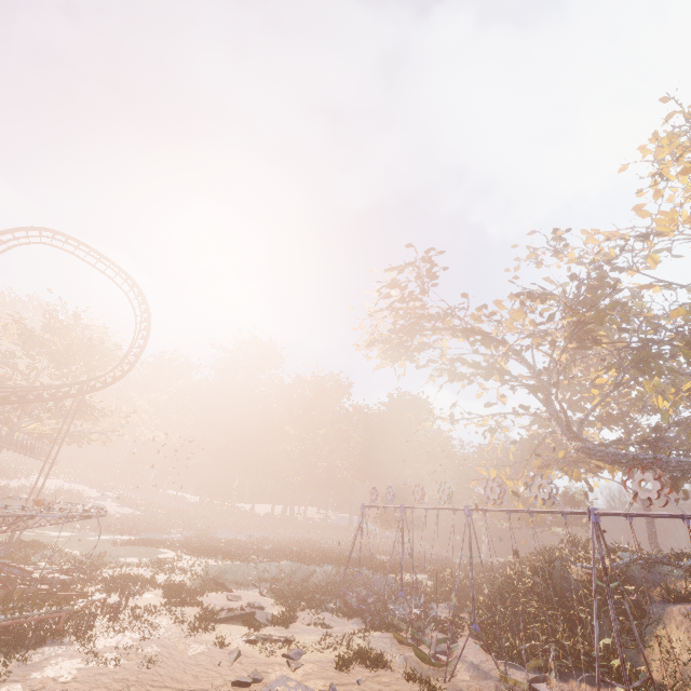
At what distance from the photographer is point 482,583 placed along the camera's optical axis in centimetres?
2864

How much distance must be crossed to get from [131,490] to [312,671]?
65.8m

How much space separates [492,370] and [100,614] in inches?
926

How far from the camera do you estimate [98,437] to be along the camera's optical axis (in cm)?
3750

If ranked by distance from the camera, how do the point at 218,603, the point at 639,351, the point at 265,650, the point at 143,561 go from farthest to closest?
the point at 143,561 > the point at 639,351 > the point at 218,603 > the point at 265,650

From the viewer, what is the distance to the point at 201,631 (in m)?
15.2

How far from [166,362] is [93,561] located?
49212 millimetres

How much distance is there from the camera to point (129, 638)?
12875 millimetres

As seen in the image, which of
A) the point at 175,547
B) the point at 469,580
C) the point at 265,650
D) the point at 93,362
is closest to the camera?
the point at 265,650

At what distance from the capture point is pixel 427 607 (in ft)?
75.6

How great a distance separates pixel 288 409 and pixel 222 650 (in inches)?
2593

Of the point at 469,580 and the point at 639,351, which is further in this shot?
the point at 469,580

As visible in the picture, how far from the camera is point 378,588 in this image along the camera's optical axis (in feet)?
92.1

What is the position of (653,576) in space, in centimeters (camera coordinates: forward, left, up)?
(1758, -1568, -1173)

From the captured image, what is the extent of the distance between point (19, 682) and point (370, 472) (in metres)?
56.3

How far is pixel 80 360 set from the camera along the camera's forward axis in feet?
111

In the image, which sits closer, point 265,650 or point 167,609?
point 265,650

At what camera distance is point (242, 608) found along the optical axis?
1830cm

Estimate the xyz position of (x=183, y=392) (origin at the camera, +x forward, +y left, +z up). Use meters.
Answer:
(73.25, 34.45, -9.96)

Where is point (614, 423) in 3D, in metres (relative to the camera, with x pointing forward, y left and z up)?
(40.34, -31.46, -9.14)

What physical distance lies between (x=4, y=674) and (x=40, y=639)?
1876mm

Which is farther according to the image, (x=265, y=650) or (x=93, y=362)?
(x=93, y=362)

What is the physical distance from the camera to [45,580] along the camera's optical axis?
43.7ft
